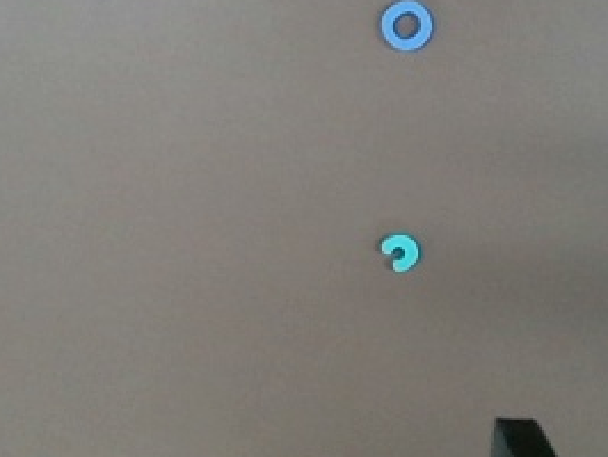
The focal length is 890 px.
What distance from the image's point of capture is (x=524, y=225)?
612 millimetres

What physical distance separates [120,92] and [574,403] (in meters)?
0.38

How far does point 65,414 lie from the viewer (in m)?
0.65

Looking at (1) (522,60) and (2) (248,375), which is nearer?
(1) (522,60)

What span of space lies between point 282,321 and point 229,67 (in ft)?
0.59

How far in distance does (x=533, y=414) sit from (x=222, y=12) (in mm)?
354

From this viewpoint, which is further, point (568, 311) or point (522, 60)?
point (568, 311)

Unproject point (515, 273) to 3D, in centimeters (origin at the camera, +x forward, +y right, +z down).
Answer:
(62.0, 14.5, 3.0)

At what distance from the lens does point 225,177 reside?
609 mm

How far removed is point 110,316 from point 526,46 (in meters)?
0.34

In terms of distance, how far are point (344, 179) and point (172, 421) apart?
21.4 centimetres

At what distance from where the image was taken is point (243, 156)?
23.85 inches

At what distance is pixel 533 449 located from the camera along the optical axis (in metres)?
0.14

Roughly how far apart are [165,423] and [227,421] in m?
0.04

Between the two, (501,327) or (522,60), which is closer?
(522,60)

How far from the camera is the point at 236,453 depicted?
655mm

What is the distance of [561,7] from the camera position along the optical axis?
578mm

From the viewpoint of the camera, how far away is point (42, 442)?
0.66 m

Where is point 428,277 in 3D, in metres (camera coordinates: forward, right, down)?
(0.622, 0.086, 0.033)

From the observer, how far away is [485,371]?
0.64 metres

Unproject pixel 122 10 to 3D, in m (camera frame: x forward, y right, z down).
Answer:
(0.585, -0.123, -0.147)
